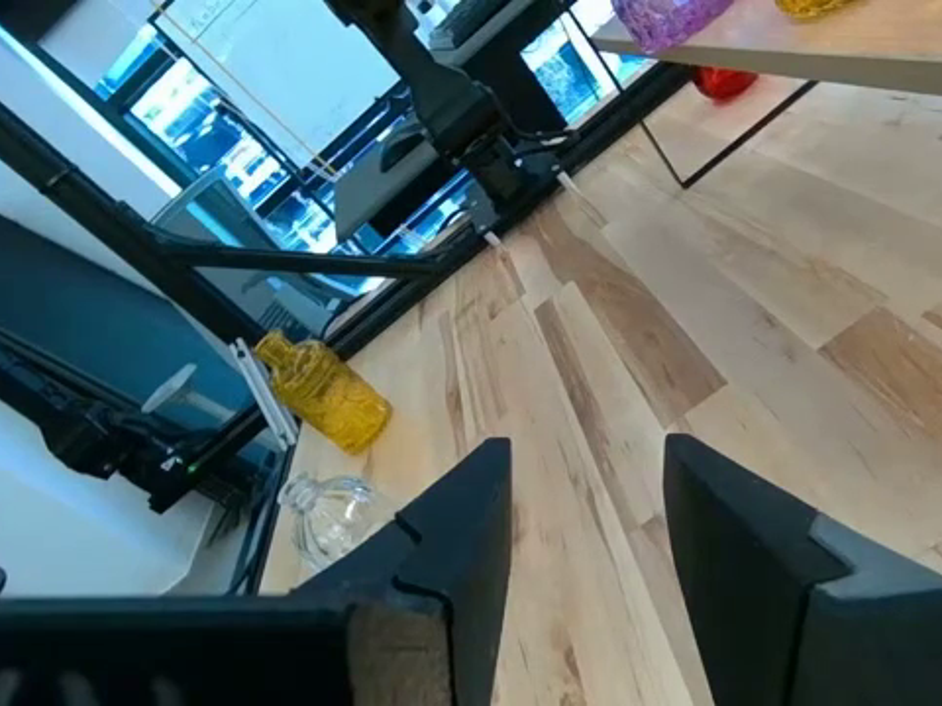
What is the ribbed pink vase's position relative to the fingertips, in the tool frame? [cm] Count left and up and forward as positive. [-5.8, 9.9, 28.4]
